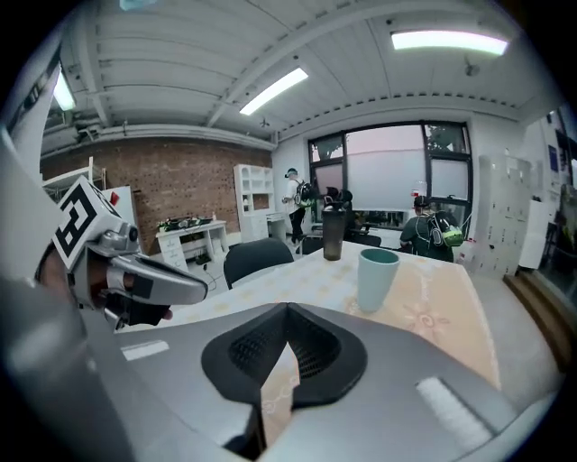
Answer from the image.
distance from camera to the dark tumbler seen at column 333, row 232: 47 cm.
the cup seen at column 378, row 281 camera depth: 21 cm.
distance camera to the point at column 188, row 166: 214 cm.
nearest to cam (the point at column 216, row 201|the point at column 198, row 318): The point at column 198, row 318.
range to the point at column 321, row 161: 303 cm.
